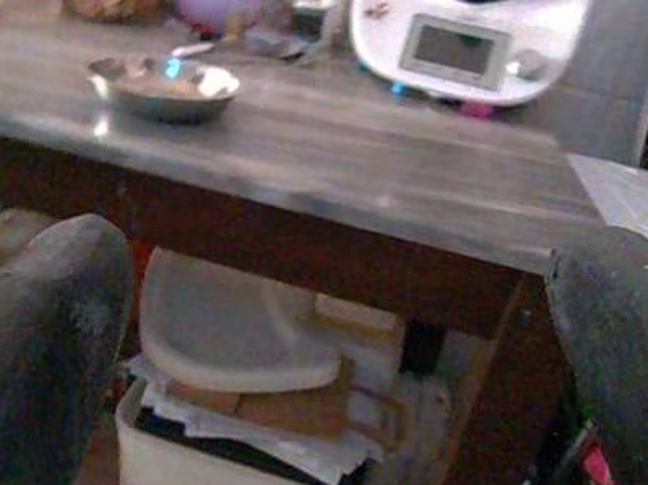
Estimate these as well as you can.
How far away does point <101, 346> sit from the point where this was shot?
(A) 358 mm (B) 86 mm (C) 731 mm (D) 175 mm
B

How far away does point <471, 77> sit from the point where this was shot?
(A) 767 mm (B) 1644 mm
A

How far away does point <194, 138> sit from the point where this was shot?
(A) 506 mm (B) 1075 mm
A

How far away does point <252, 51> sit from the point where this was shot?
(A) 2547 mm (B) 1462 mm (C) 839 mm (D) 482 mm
C

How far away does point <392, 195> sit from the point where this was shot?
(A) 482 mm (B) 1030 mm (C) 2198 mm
A

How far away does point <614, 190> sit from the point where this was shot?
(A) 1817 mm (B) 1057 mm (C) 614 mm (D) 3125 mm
C

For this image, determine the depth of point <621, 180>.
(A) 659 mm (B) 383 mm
A

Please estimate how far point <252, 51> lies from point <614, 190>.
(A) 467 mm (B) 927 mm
A

